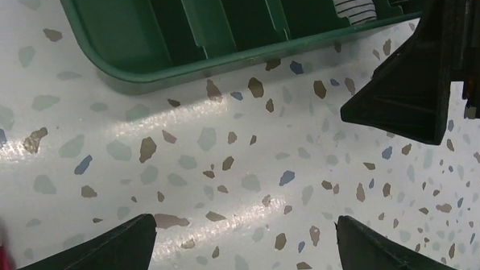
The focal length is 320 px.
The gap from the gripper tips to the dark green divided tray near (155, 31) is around 18.2cm.
